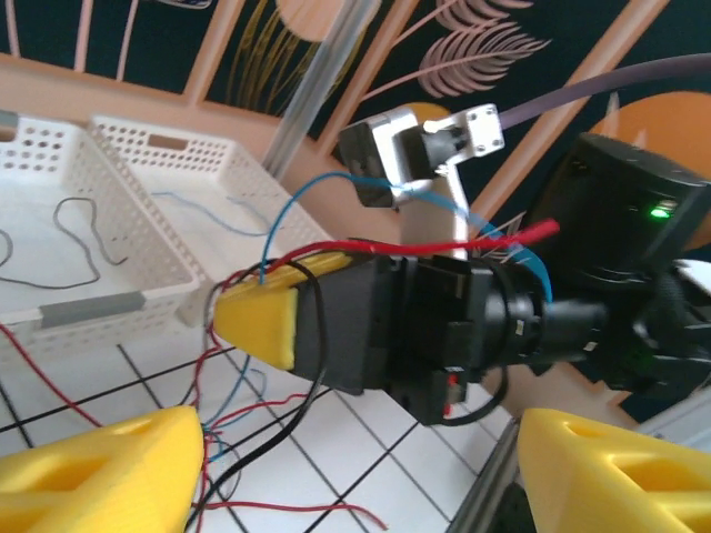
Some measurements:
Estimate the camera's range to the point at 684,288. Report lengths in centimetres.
26 centimetres
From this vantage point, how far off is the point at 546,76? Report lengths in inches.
28 inches
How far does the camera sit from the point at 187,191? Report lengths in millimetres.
710 millimetres
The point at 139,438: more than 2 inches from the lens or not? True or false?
True
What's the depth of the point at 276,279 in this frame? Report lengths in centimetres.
19 centimetres
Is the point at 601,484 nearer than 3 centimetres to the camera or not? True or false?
False
